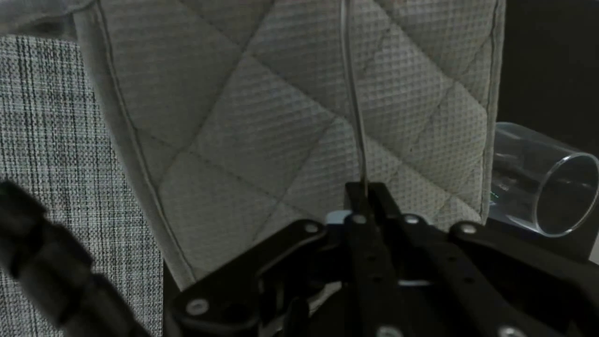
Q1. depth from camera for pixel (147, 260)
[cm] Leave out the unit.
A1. 28.3

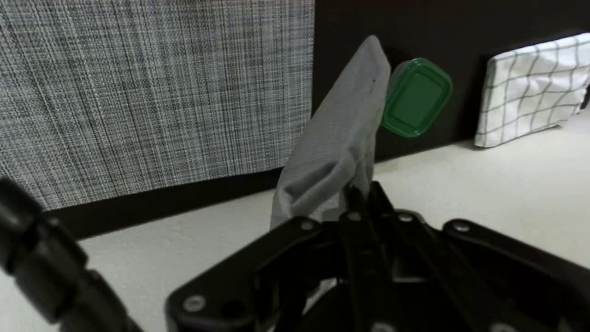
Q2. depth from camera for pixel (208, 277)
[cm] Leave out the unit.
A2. 9.3

